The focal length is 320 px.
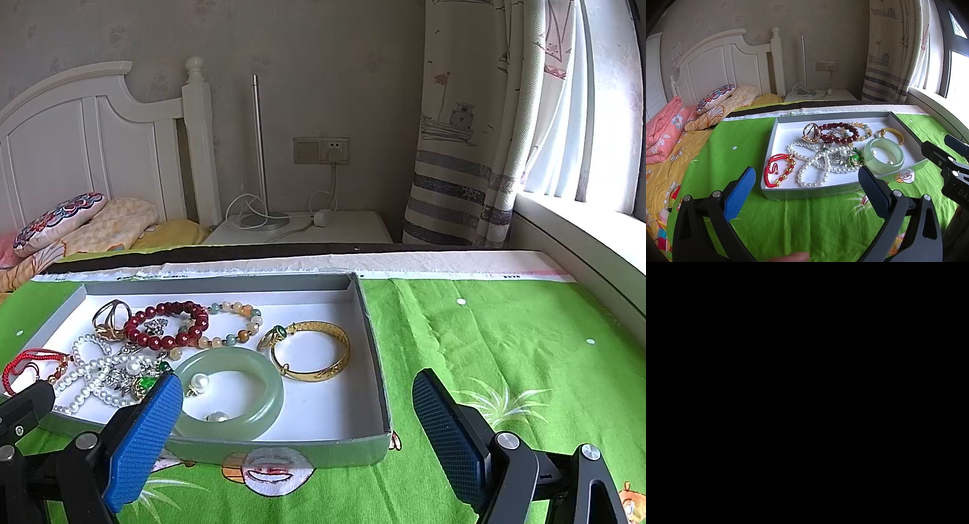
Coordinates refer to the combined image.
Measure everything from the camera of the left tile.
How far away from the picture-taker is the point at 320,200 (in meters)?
1.039

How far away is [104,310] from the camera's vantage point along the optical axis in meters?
0.262

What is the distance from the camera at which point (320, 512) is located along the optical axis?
0.123m

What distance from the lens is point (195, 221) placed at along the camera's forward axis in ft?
3.406

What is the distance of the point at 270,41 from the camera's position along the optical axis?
32.32 inches

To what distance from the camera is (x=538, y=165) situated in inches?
18.43

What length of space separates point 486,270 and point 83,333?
1.482 ft

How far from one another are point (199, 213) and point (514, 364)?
1.010 meters

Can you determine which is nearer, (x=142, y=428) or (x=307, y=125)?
(x=142, y=428)

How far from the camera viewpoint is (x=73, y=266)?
39.3 centimetres

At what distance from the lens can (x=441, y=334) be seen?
25.2cm

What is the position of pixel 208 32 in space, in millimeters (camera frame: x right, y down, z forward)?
(-350, -759, 794)

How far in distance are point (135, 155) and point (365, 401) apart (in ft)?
3.634

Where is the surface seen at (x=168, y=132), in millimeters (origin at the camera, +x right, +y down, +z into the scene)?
(-496, -441, 909)

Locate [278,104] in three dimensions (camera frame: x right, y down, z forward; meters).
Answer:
(-0.128, -0.496, 0.912)

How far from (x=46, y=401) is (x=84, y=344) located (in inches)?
5.75

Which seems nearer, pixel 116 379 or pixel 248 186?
pixel 116 379

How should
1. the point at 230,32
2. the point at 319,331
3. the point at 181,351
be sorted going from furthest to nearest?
the point at 230,32 > the point at 319,331 > the point at 181,351

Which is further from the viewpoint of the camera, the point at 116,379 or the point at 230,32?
the point at 230,32

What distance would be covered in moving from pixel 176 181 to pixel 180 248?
687 mm

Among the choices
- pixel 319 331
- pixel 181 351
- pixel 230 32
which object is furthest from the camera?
pixel 230 32

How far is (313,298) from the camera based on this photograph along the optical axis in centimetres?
28.9

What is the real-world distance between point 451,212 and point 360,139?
0.418 m
